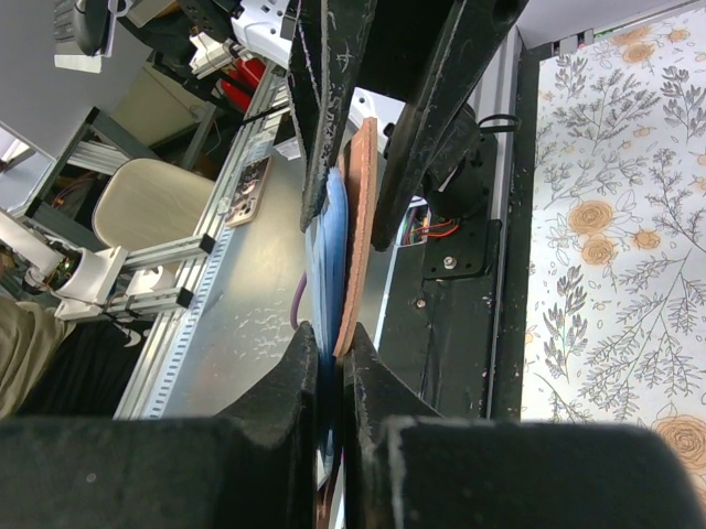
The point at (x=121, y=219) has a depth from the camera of 129.9 cm.
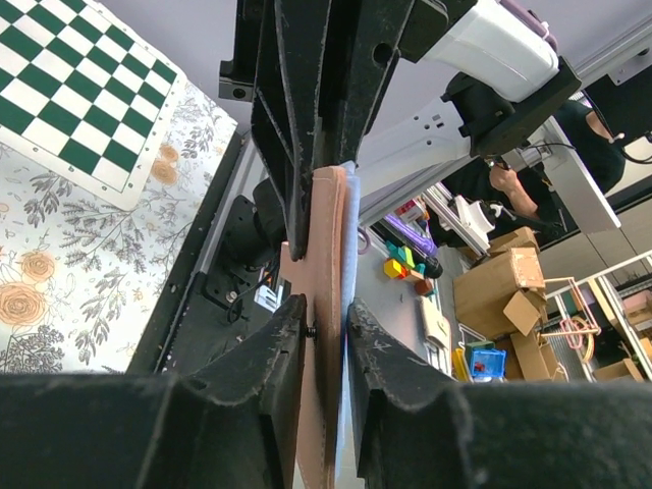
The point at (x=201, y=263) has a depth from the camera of 55.0 cm.
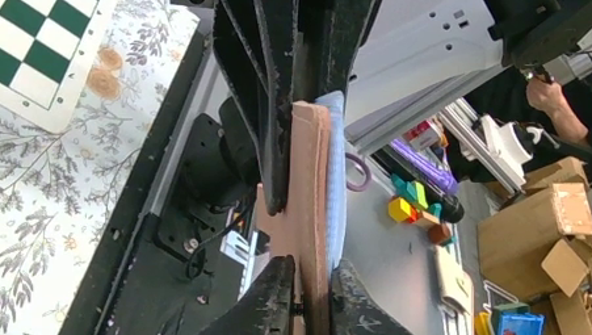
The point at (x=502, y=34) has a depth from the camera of 46.6 cm.
